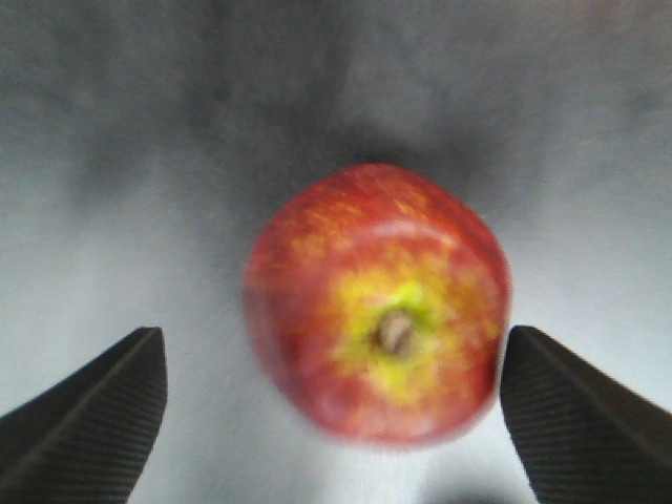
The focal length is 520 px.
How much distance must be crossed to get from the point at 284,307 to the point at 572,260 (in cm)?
11.1

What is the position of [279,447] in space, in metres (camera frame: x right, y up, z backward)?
(-0.021, -0.074, -0.182)

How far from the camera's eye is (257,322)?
131 millimetres

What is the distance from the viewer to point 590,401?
0.086 metres

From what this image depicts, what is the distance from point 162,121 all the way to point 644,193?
16.3cm

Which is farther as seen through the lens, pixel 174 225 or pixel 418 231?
pixel 174 225

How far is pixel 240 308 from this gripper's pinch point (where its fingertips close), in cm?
6.6

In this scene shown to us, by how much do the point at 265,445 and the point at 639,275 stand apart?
141mm

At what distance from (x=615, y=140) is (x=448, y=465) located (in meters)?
0.125

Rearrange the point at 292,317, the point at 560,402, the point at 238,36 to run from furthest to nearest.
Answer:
the point at 238,36 → the point at 292,317 → the point at 560,402

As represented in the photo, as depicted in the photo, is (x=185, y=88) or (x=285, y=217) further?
(x=185, y=88)

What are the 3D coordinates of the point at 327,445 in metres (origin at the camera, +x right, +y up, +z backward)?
(-0.004, -0.073, -0.183)

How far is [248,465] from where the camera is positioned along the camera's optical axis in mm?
182

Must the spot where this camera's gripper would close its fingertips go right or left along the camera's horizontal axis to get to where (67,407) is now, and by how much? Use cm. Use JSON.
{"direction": "left", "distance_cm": 4.2}

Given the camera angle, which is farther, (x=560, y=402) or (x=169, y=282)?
(x=169, y=282)

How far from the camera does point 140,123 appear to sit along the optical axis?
0.172 m

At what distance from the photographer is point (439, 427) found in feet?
0.396

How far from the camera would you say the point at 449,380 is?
4.71 inches

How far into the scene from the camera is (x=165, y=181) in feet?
0.569

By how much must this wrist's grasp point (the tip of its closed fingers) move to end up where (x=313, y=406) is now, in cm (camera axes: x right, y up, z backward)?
(-0.6, -0.9, 0.2)

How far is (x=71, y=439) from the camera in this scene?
0.076 meters

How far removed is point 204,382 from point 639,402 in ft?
0.442

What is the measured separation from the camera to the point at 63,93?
171 millimetres

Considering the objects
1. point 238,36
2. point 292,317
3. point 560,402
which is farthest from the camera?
point 238,36

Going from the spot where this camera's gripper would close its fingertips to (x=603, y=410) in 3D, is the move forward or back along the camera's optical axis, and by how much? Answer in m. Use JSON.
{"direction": "back", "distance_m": 0.037}

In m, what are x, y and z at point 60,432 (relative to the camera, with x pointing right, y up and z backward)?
(-0.040, -0.028, -0.075)
